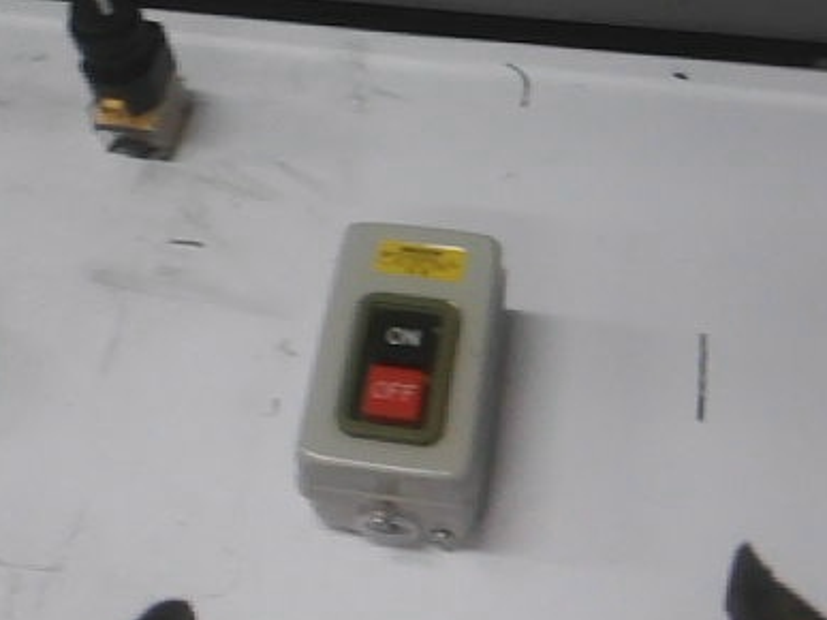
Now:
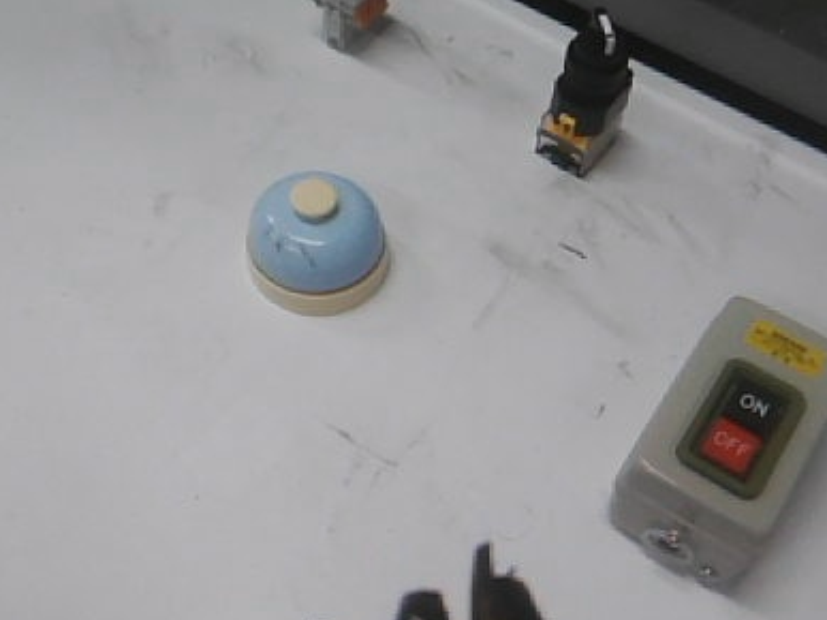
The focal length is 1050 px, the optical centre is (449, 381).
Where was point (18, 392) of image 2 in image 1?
out of view
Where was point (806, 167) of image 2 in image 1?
[405, 56]
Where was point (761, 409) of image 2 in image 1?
[414, 338]
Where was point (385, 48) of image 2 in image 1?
out of view
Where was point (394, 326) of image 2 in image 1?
[7, 412]
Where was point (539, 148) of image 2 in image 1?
[111, 146]
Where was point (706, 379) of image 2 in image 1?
[344, 331]
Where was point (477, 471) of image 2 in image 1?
[157, 535]
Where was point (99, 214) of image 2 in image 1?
out of view
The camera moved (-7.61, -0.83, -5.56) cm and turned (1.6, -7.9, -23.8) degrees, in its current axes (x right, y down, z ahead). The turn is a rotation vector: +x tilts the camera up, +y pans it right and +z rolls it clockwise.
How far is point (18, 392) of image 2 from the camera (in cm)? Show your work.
Same point in image 1: out of view, so can't triangulate
Estimated depth ~ 42.3 cm
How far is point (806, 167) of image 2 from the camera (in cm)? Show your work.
Same point in image 1: (405, 56)
Lens distortion: small
Without the rotation = (405, 56) rotated by (-1.6, 7.9, 23.8) degrees = (676, 123)
Shift in x = 676 - 806 = -130 px
Pixels from centre = 676 - 449 = 227 px
Depth = (focal length * move right - pixels from centre * move ahead) / shift = (1050 * (-7.61) - 227 * (-5.56)) / (-130) = (-7990.5 - (-1262.12)) / (-130) = -6728.38 / (-130) = 51.8 cm
